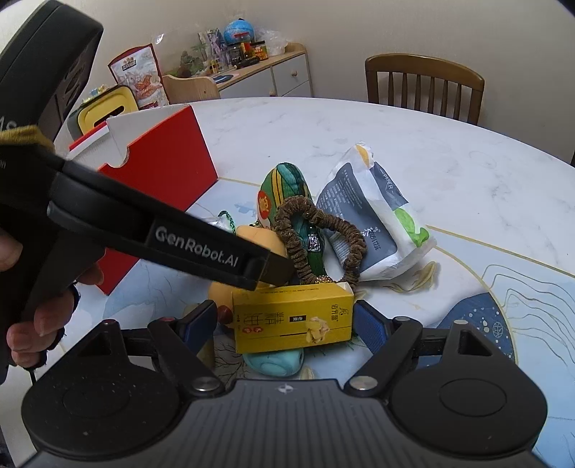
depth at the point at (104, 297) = 9.1 inches
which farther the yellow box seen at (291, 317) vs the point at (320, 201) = The point at (320, 201)
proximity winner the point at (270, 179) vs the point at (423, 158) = The point at (270, 179)
